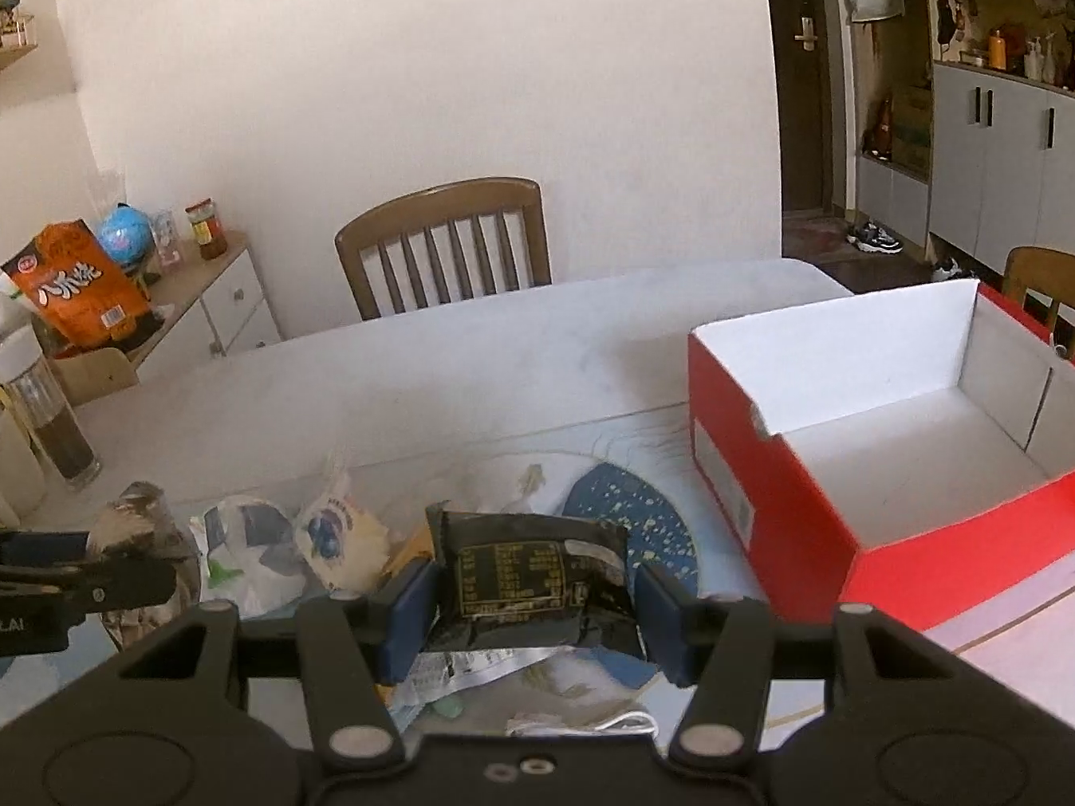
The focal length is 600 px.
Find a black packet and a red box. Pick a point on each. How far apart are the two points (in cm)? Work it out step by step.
Black packet: at (527, 579), depth ≈ 14.5 cm
Red box: at (903, 450), depth ≈ 40.2 cm
Offset across the image ≈ 28.9 cm
Depth offset = 40.2 - 14.5 = 25.7 cm
Straight-line distance = √(offset across the image² + depth offset²) = √(28.9² + 25.7²) = 38.7 cm
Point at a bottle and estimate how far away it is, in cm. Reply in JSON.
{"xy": [40, 396], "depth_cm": 50.0}
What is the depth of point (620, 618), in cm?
14.4
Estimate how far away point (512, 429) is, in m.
0.511
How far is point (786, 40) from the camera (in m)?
2.326
